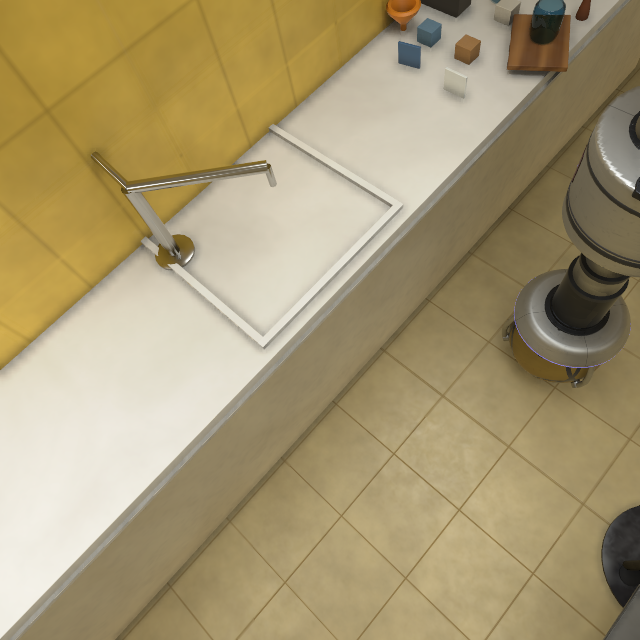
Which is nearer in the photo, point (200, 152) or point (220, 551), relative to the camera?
point (200, 152)

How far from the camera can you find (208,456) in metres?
1.515

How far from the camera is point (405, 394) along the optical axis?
2.076 metres

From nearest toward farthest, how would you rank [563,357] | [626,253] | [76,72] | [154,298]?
[76,72], [626,253], [154,298], [563,357]

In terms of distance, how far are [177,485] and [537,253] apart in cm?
173.2

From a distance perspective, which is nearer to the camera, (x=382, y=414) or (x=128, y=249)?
(x=128, y=249)

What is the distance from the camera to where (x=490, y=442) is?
1.950 m

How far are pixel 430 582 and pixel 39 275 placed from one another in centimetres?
154.8

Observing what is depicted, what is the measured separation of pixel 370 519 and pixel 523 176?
5.140 ft

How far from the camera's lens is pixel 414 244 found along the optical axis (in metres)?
1.756

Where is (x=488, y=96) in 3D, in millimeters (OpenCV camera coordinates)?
(479, -635, 1480)

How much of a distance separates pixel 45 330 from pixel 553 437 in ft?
5.663

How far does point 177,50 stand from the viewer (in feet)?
3.825

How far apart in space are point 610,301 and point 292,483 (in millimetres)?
1260

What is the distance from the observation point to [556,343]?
1671 millimetres

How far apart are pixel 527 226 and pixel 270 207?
1.396 metres

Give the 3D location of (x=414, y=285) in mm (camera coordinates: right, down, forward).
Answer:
(367, -134, 2021)

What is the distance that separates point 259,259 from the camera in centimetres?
135.4

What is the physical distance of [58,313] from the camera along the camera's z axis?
53.30 inches

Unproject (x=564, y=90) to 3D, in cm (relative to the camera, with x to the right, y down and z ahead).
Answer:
(93.3, -87.6, 198.7)

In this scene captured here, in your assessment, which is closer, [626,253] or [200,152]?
[626,253]

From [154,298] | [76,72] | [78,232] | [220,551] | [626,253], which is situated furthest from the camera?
[220,551]

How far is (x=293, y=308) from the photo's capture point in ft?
4.134
